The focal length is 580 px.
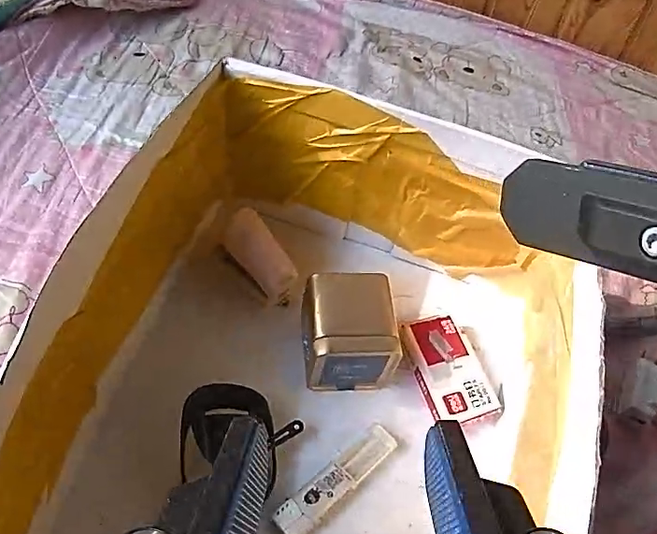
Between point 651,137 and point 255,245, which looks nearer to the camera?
point 255,245

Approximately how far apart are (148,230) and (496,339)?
0.228m

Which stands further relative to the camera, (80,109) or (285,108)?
(80,109)

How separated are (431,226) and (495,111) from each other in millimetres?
227

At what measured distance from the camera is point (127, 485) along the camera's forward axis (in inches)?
10.84

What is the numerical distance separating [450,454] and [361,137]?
246mm

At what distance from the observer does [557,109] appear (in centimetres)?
55.0

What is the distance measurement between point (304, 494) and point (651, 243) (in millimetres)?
238

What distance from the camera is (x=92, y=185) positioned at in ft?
1.307

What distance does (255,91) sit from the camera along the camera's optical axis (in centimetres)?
31.9

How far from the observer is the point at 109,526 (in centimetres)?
26.0

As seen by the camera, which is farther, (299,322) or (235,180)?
(235,180)

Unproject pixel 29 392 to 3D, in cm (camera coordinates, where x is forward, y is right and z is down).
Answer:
(21.4, -12.6, 5.1)

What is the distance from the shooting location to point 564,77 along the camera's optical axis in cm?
59.4

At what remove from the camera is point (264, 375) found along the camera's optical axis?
0.328 metres

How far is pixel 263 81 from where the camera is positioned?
1.023 ft

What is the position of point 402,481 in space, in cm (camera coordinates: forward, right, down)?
(30.0, 4.0, 11.8)

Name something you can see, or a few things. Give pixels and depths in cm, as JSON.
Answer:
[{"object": "open white box", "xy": [85, 251], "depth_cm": 23.4}]
